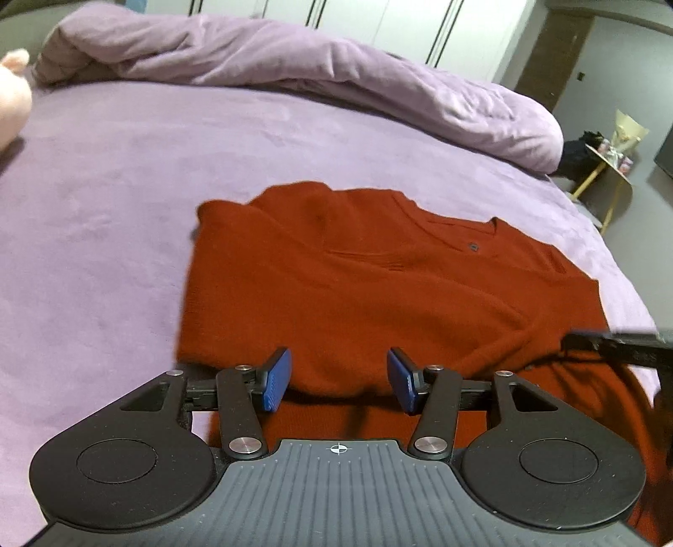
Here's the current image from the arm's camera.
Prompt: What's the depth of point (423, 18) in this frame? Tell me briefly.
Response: It's roughly 142.1 centimeters from the lens.

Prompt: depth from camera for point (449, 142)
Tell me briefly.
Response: Around 71.5 centimeters.

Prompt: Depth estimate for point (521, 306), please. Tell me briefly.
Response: About 29.5 centimeters.

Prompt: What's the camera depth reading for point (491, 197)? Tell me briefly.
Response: About 52.1 centimeters from the camera.

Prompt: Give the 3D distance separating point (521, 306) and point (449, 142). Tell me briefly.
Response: Just about 57.3 centimeters.

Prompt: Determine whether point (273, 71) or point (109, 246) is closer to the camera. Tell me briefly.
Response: It looks like point (109, 246) is nearer.

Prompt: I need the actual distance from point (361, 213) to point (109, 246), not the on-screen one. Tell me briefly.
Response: Straight line: 25.5 centimeters.

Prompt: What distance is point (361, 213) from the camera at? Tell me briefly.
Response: Estimated at 33.4 centimeters.

